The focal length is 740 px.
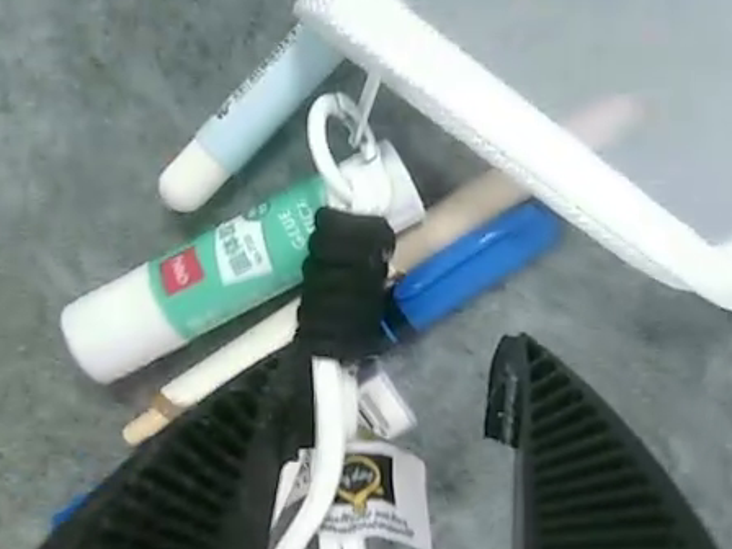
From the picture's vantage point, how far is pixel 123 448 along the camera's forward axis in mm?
182

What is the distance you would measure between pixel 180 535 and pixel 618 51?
0.452 feet

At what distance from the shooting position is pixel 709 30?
16.8cm

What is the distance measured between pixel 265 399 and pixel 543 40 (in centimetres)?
10.4

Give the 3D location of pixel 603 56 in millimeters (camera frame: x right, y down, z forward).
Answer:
(54, -49, 167)

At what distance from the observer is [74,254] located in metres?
0.170

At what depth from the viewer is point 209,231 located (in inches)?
6.74

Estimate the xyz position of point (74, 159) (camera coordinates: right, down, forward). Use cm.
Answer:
(-6.5, -2.6, 16.6)

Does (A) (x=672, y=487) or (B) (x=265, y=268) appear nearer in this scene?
(A) (x=672, y=487)

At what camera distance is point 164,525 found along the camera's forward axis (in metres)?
0.090

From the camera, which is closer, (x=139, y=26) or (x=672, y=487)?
(x=672, y=487)

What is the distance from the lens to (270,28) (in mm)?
162

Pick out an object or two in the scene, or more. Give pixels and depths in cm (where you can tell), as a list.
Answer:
- light blue pen (242, 116): 15.4 cm
- wooden pencil (226, 368)

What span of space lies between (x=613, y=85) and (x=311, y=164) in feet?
0.233

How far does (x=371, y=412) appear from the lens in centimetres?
17.2

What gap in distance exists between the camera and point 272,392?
0.117 m
